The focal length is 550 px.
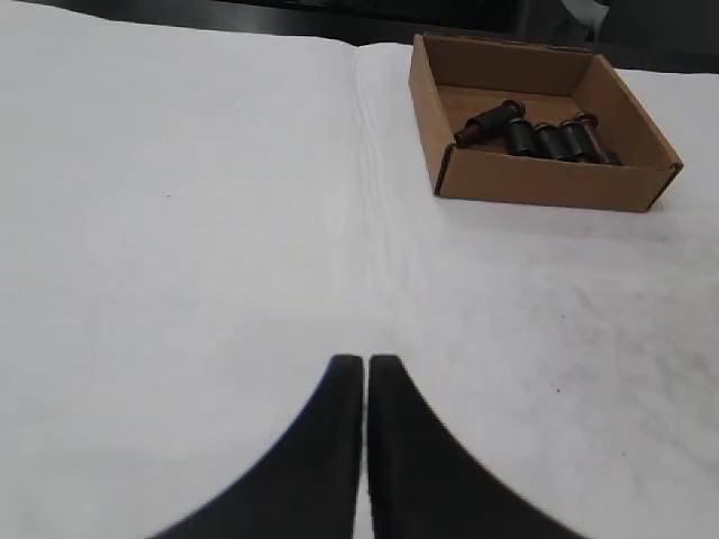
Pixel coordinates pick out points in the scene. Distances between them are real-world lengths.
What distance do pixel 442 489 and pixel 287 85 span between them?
39.4 cm

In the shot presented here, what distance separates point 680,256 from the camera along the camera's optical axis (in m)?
0.346

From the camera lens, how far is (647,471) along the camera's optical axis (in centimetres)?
24.0

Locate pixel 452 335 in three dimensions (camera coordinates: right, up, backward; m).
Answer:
(0.046, -0.045, -0.277)

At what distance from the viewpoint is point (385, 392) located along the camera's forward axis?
97 mm

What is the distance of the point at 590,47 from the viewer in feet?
1.871

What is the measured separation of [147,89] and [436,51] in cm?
22.1

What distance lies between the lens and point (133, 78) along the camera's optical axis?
40.1cm

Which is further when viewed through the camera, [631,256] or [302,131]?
[302,131]

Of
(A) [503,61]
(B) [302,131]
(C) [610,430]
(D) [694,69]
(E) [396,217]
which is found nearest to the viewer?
(C) [610,430]

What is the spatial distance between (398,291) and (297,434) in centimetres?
21.1

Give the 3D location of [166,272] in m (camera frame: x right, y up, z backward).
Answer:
(-0.097, -0.014, -0.279)

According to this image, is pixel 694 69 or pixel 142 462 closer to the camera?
pixel 142 462

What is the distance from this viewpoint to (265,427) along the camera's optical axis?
22.9 centimetres

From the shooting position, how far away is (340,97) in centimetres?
42.6

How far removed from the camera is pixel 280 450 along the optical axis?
7.8 centimetres

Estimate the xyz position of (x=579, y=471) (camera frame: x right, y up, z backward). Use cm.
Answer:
(9.2, -9.5, -23.5)

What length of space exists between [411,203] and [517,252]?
0.229 feet

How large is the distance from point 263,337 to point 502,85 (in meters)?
0.316

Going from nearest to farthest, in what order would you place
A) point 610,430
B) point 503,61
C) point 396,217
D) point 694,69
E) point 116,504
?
point 116,504 → point 610,430 → point 396,217 → point 503,61 → point 694,69

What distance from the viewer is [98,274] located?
27.2cm

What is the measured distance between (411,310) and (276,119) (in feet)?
0.601

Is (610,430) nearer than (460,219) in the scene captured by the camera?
Yes
